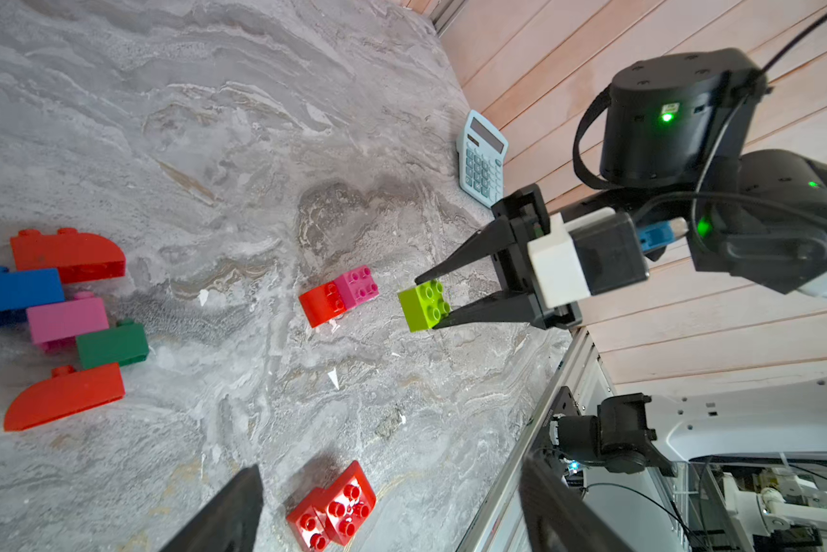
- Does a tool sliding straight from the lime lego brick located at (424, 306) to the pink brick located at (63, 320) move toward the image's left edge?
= yes
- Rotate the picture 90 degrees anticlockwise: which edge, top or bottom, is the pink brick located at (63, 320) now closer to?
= bottom
